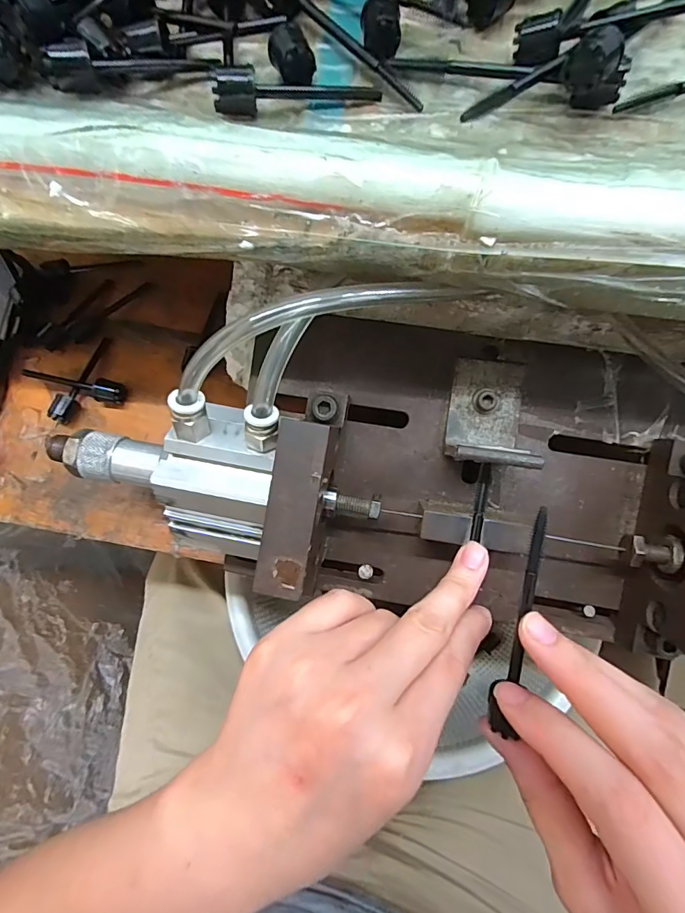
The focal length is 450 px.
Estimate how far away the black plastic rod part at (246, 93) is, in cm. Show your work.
Opposite edges: (212, 86), (381, 99)
Actual span ≈ 6.6 cm
Span in the image = √((381 − 212)² + (99 − 86)²) = 169 px
Distance from the camera = focal length × actual span ÷ span in the image = 450 × 6.6 ÷ 169 = 17.6 cm
